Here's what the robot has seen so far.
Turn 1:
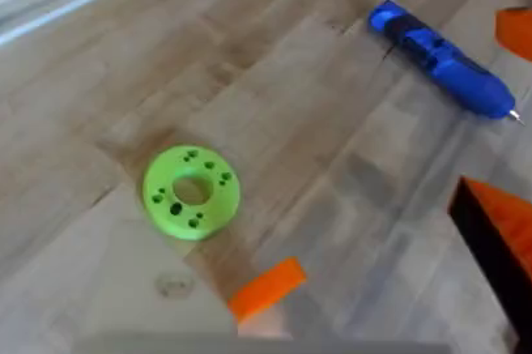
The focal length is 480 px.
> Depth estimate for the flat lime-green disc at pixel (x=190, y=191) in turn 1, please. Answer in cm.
about 45 centimeters
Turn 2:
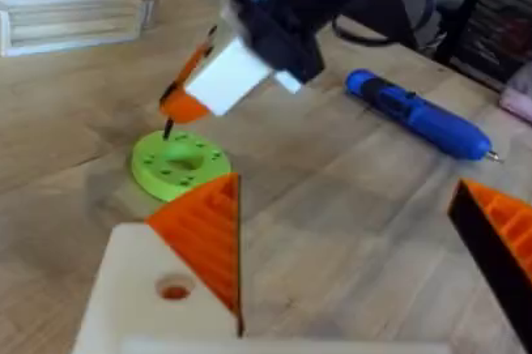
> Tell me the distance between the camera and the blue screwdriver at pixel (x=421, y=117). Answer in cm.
about 63 centimeters
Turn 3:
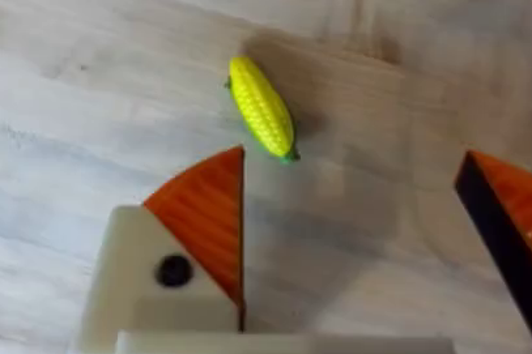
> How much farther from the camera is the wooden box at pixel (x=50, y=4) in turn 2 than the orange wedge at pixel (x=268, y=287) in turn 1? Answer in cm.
20 centimeters
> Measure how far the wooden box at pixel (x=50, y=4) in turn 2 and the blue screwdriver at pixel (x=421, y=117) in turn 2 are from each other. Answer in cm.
about 48 centimeters
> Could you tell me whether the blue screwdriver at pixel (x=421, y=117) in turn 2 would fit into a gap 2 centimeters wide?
no
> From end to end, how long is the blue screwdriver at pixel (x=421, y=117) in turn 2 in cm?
about 23 centimeters
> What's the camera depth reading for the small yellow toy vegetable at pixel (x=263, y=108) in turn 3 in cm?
about 37 centimeters
